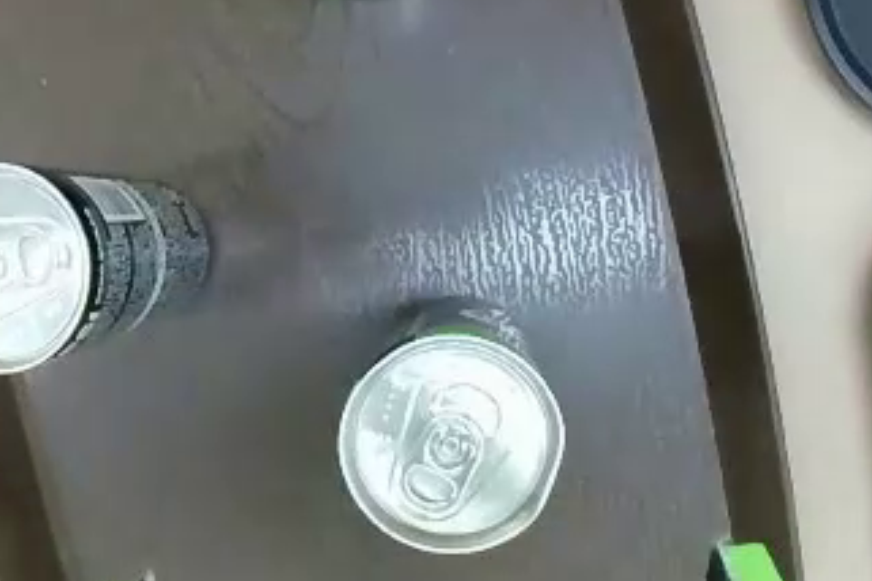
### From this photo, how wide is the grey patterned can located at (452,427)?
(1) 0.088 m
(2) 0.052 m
(2) 0.052 m

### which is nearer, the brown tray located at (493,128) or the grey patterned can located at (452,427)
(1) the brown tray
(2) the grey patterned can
(2) the grey patterned can

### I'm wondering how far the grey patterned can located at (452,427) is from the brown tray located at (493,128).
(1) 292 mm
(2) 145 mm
(2) 145 mm

